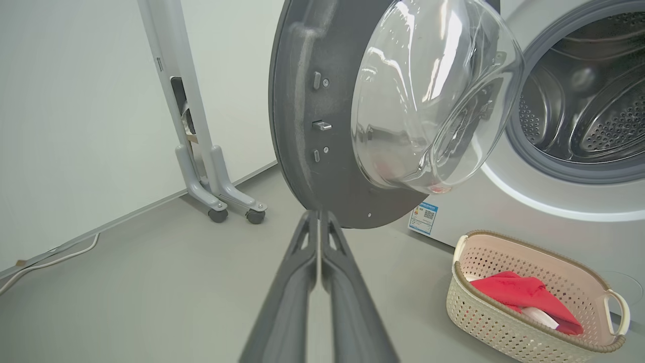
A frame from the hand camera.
Answer this for the image: the plain white wall near x=76, y=101 closer to the camera than point x=138, y=110? yes
Can you tell how far point x=387, y=250 is from the camera, in cm? Reply in plain English. Estimated at 71.5 cm.
Is the distance from the camera to point x=588, y=271 smaller than the distance from the camera to point x=415, y=224? yes
Tell me the distance between the camera and point x=68, y=209. Use cm. Reply in plain English. Looks like 65.4 cm.
If you stretched a string from the plain white wall near x=76, y=101 straight to point x=138, y=110, how long would it be, in cm? Reply in plain English. Just about 14.1 cm.
